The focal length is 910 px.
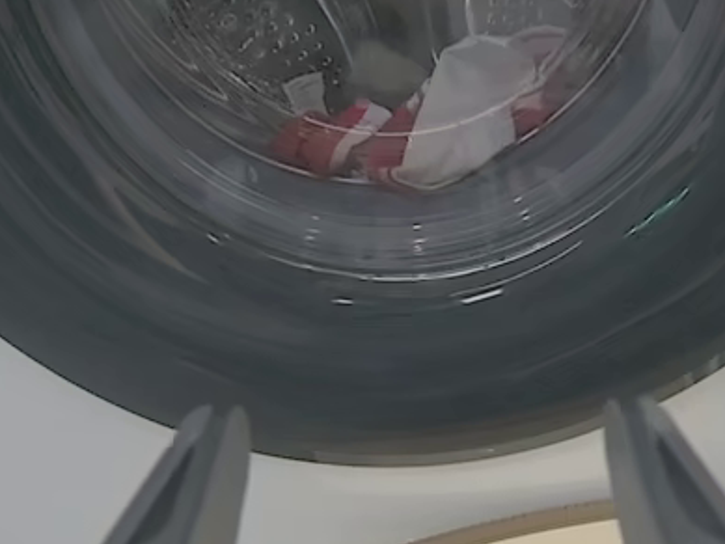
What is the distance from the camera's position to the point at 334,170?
1.580 ft

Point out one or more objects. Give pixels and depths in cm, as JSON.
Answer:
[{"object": "clothes", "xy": [429, 133], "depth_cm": 48.0}]

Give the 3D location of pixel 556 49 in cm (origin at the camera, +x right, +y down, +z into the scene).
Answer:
(10.0, -11.3, 46.6)

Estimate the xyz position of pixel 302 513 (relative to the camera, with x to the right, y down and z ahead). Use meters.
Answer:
(-0.032, 0.135, 0.499)

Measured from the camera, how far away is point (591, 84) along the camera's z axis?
448 mm

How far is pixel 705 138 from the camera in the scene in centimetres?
39.1

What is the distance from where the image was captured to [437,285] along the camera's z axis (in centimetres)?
41.9

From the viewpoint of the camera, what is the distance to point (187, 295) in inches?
15.95

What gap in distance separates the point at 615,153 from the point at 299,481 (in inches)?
9.33

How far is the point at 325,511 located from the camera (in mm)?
500

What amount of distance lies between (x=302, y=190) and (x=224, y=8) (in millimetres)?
95

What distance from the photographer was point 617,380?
406mm

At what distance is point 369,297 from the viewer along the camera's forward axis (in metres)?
0.418

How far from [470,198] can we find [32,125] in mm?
202

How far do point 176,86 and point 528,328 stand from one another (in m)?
0.201
